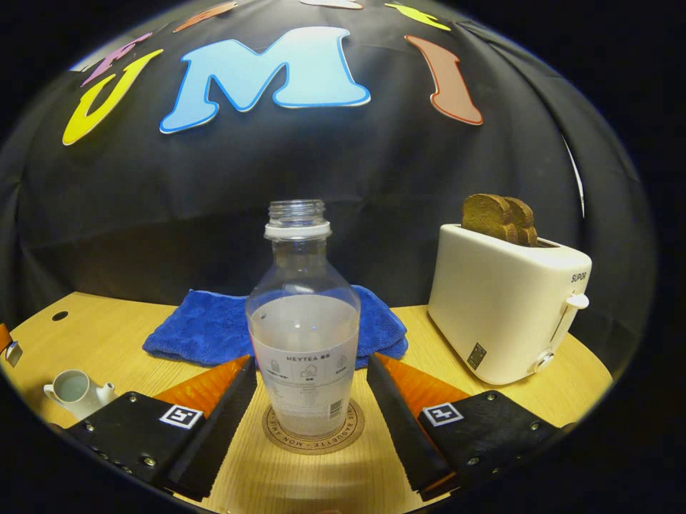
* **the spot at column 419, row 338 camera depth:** 271 mm.
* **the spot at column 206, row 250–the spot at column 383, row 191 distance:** 287 mm.
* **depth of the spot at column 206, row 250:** 302 mm.
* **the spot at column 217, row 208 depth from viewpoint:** 286 mm.
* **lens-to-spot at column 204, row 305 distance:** 279 mm.
